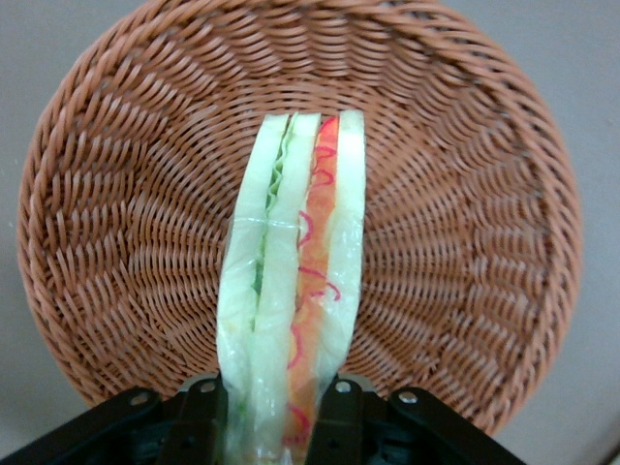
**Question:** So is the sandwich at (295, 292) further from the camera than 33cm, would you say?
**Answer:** No

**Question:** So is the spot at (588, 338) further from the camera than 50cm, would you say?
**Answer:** No

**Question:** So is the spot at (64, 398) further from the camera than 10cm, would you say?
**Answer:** Yes

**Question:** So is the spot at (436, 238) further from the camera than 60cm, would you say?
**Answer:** No

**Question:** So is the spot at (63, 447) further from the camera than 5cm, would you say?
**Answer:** Yes

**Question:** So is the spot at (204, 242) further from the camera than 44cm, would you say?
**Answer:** No

